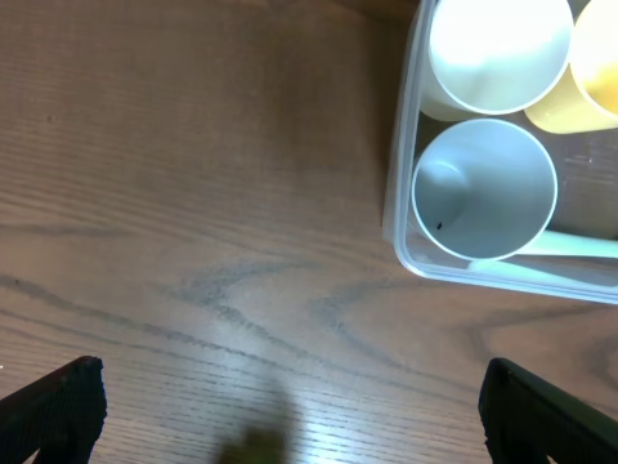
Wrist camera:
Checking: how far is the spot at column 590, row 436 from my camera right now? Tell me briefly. It's about 63 millimetres away.
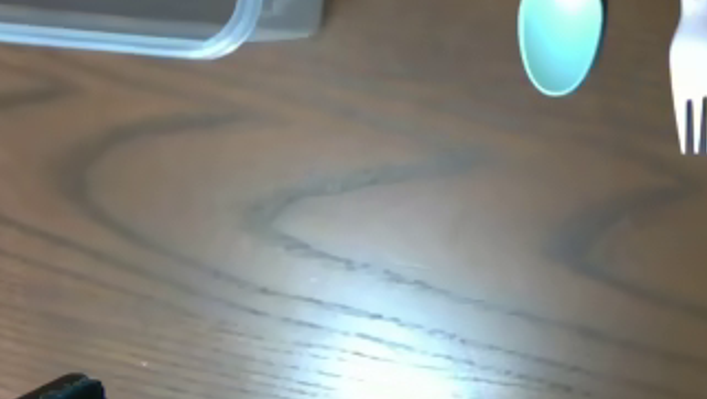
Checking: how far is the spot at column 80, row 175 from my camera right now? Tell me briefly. It's about 357 millimetres away.
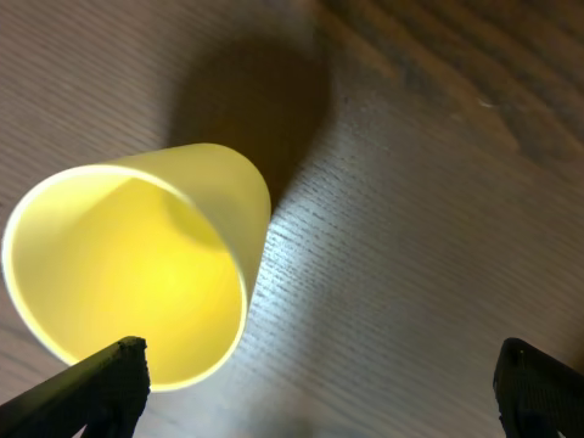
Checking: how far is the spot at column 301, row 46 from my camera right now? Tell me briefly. It's about 163 millimetres away.
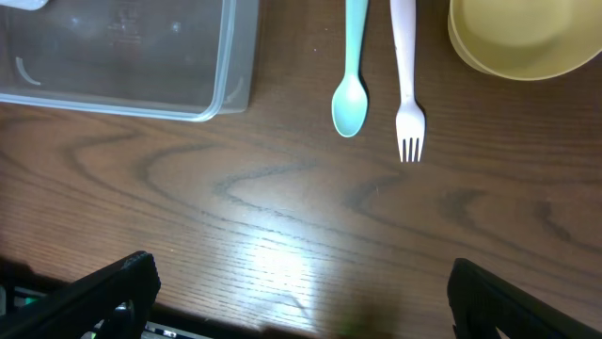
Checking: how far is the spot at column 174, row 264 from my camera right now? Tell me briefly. It's about 350 millimetres away.
